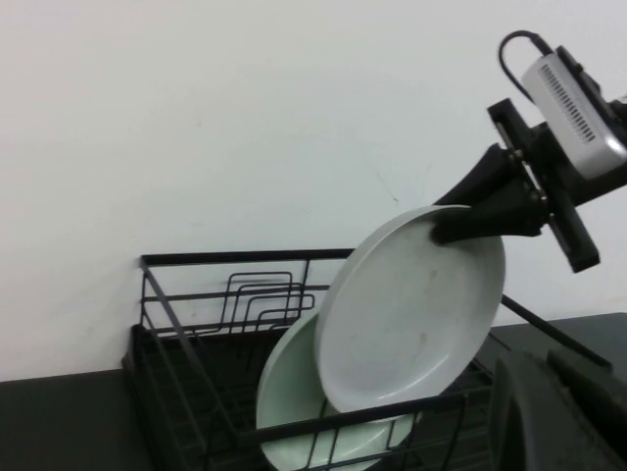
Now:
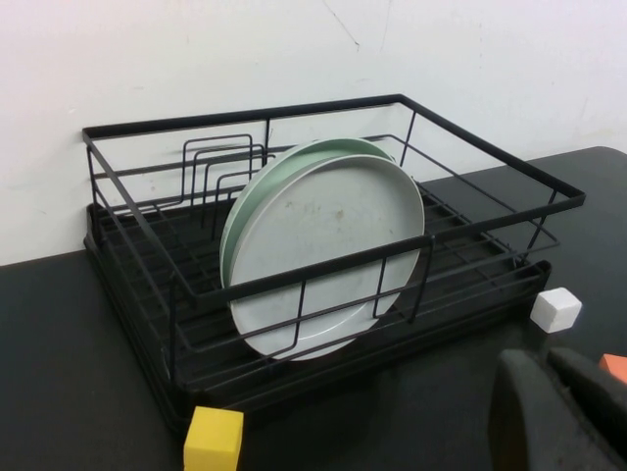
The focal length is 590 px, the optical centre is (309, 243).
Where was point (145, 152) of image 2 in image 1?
[193, 281]
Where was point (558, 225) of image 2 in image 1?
hidden
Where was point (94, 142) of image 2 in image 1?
[150, 269]
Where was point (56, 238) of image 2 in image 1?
[97, 355]
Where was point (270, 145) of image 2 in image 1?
[308, 284]
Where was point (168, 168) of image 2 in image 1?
[212, 296]
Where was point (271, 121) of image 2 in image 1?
[311, 261]
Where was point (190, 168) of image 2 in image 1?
[233, 298]
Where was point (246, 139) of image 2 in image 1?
[286, 277]
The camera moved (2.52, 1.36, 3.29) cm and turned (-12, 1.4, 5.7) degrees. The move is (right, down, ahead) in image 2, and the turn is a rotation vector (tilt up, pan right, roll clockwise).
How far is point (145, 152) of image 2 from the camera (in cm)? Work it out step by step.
Same point in image 1: (193, 281)
Lens distortion: small
Without the rotation = (193, 281) rotated by (12, -1.4, -5.7) degrees = (175, 169)
Shift in x = 175 − 145 = 30 px
Pixels from centre = 175 − 309 = -134 px
Depth = (focal length × move right − pixels from centre × move ahead) / shift = (590 × 2.52 − (-134) × 3.29) / 30 = (1486.8 − (-440.86)) / 30 = 1927.66 / 30 = 64.3 cm
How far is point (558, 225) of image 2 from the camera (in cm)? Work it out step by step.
Same point in image 1: hidden, so can't triangulate
Depth ≈ 79.8 cm
